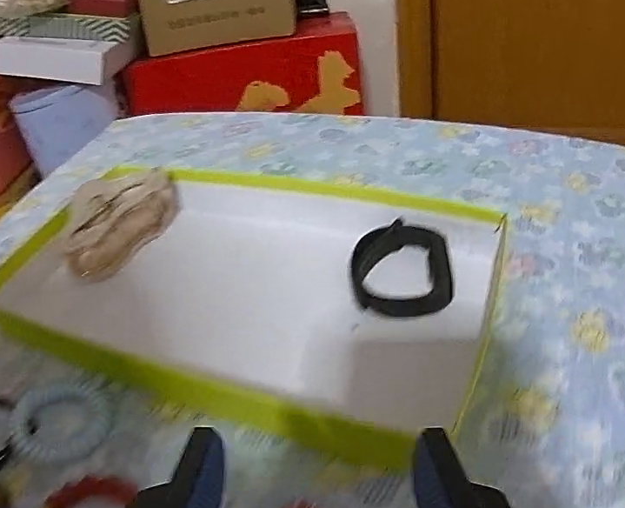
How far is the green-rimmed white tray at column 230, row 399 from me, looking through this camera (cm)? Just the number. 21.1
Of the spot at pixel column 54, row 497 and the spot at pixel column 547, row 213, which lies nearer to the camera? spot at pixel column 54, row 497
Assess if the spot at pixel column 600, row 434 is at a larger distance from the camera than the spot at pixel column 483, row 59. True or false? false
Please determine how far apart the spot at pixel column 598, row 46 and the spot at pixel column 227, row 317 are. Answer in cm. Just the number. 100.9
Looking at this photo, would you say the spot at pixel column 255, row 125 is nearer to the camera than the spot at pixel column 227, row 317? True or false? false
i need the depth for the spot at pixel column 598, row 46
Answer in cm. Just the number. 92.3
